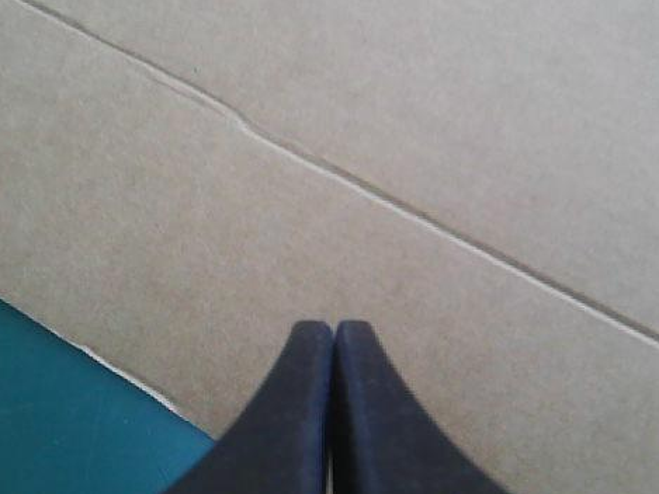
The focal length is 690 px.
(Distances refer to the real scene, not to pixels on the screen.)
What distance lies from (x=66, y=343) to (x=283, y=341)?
3.16 inches

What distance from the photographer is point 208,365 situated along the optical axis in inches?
9.76

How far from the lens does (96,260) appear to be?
0.853 feet

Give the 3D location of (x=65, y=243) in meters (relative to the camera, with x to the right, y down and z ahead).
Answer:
(-0.100, -0.001, 0.263)

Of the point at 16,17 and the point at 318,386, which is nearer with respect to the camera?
the point at 318,386

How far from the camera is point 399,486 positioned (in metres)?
0.074

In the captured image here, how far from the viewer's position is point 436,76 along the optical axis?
259 mm

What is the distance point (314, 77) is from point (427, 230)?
2.93 inches

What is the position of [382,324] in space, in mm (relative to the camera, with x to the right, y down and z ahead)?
(18, 27, 243)

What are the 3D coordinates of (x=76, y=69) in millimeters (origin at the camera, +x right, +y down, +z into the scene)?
(-102, -72, 276)

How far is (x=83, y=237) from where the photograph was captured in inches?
10.33

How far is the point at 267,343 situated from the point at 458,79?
0.120m

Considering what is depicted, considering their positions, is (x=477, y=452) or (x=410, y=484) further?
(x=477, y=452)

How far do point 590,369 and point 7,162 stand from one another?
227 mm

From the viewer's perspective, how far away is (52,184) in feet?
0.878

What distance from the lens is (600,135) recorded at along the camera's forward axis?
0.812 ft

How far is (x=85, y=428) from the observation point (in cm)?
25.0

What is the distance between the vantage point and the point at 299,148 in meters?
0.259

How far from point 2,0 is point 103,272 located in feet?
0.420

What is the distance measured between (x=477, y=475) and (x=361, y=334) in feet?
0.131

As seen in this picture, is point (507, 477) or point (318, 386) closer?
point (318, 386)
